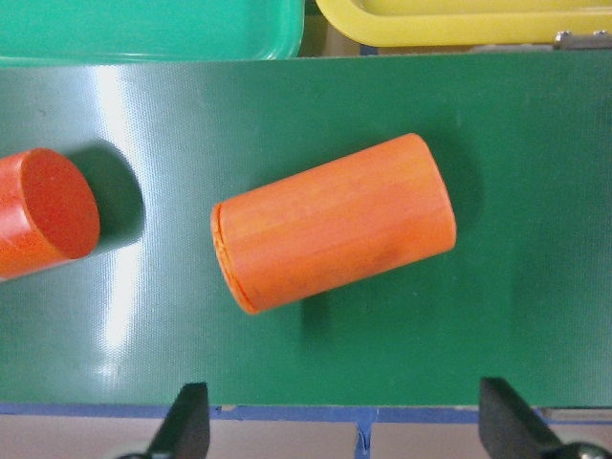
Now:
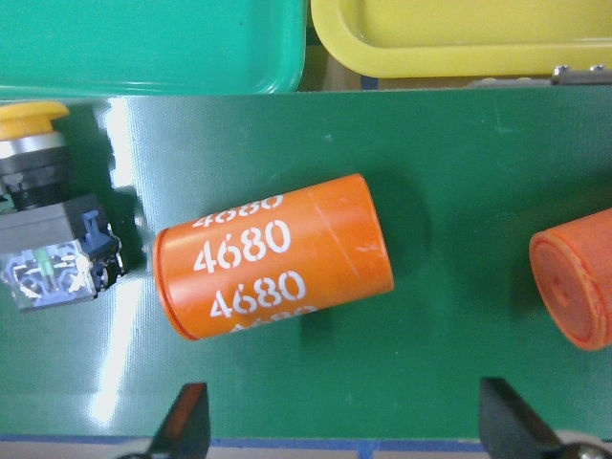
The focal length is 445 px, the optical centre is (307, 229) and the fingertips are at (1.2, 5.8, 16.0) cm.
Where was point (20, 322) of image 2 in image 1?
[17, 289]
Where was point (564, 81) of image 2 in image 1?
[567, 46]
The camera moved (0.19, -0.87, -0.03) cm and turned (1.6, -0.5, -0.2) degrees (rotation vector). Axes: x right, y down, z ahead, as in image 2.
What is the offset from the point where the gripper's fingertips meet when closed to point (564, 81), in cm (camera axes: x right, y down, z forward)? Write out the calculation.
Same point in image 1: (567, 46)
Lens distortion: small
Without the rotation = (567, 46) rotated by (-1.6, 0.5, 0.2) degrees = (570, 60)
Shift in y = 60 - 81 = -21 px
Pixels from centre = 60 - 229 = -169 px
Depth = (focal length * move down - pixels from centre * move ahead) / shift = (445 * (-0.87) - (-169) * (-0.03)) / (-21) = (-387.15 - 5.07) / (-21) = -392.22 / (-21) = 18.7 cm
Right of the camera = (x - centre x) * depth / focal length = (564 - 307) * 18.7 / 445 = 10.8 cm
Down from the camera = (y - centre y) * depth / focal length = (81 - 229) * 18.7 / 445 = -6.2 cm
From the fingertips = (right, down, depth) - fingertips = (10.8, -6.2, 18.7) - (1.2, 5.8, 16.0) = (9.6, -12.0, 2.7) cm
Between the fingers? no
